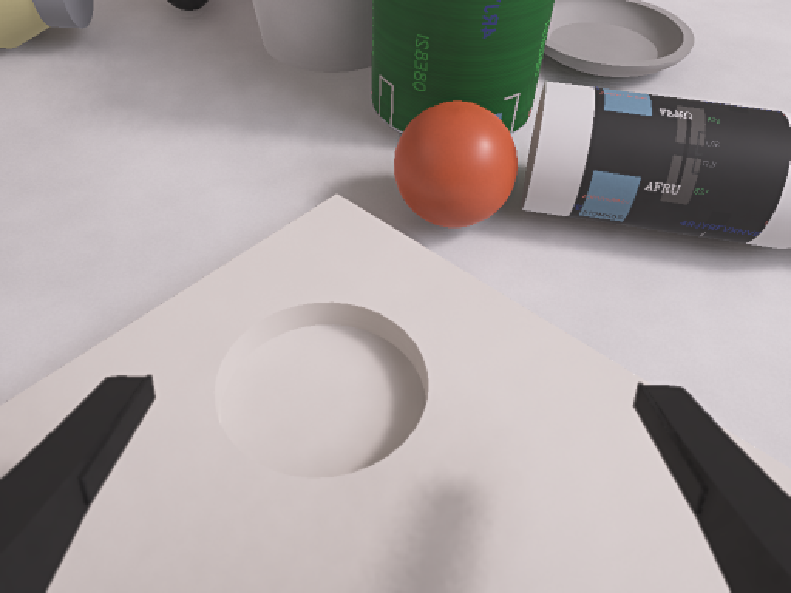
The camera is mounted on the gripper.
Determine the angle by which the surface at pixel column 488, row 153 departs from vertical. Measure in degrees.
about 42°
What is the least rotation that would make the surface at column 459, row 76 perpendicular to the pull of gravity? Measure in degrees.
about 90°
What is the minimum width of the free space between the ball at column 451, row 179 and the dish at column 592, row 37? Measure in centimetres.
about 9.0 centimetres
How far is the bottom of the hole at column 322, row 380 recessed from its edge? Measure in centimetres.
about 0.9 centimetres
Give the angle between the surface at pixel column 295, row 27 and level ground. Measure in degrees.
about 83°
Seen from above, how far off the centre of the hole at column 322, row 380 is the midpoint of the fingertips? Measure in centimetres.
about 3.1 centimetres
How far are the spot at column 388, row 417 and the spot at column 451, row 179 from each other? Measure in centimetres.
about 7.3 centimetres
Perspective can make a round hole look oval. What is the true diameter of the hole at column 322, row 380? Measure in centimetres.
about 5.2 centimetres
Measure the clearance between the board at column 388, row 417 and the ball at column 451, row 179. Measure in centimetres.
about 1.1 centimetres
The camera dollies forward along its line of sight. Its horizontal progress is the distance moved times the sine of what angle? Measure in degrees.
about 43°
